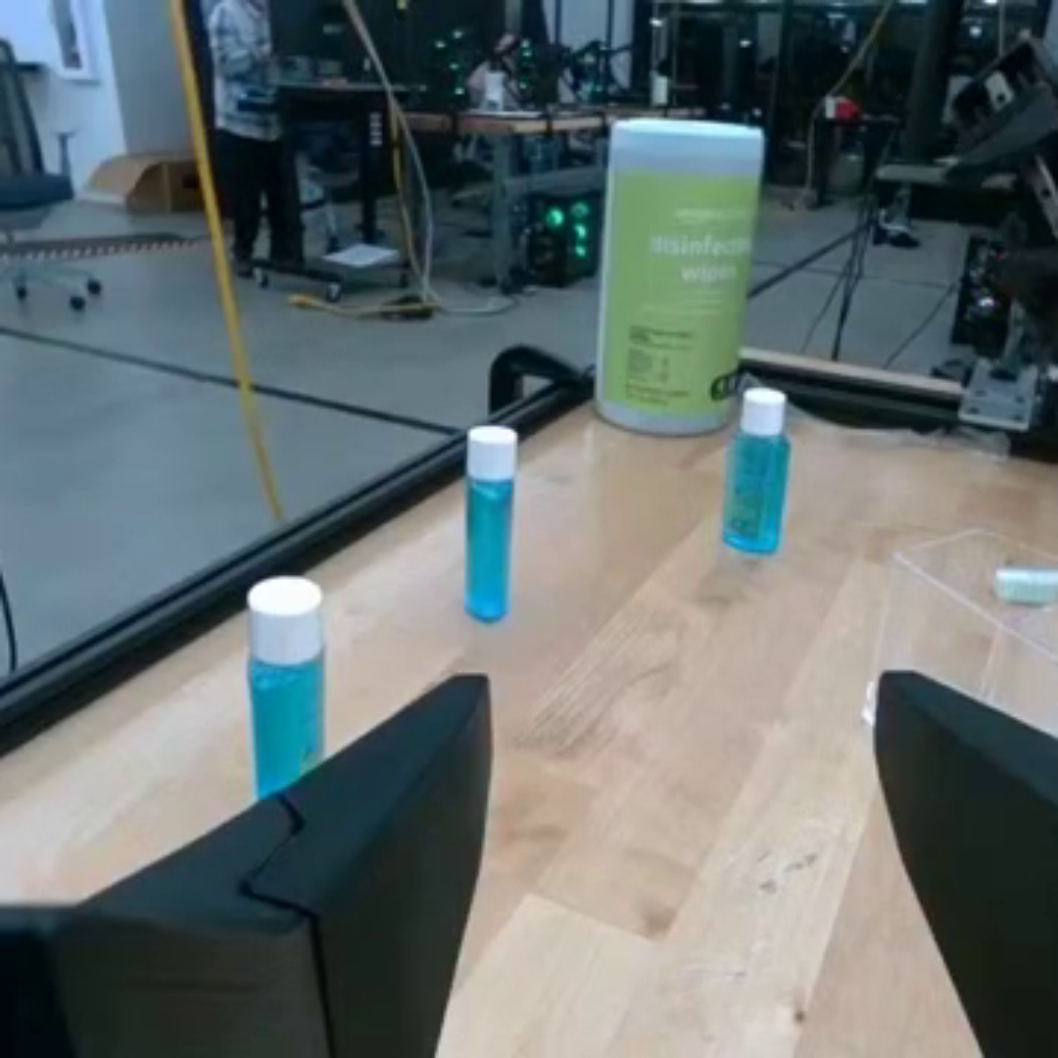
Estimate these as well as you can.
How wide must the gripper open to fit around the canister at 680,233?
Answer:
It's about 105 millimeters across.
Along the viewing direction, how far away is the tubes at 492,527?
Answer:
Depth: 455 millimeters.
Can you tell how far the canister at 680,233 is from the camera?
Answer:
About 644 millimeters.
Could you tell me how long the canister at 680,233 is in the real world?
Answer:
Roughly 213 millimeters at its longest.
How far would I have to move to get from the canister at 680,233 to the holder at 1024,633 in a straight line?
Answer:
~341 millimeters
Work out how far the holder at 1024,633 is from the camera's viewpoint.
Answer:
Its depth is about 486 millimeters.
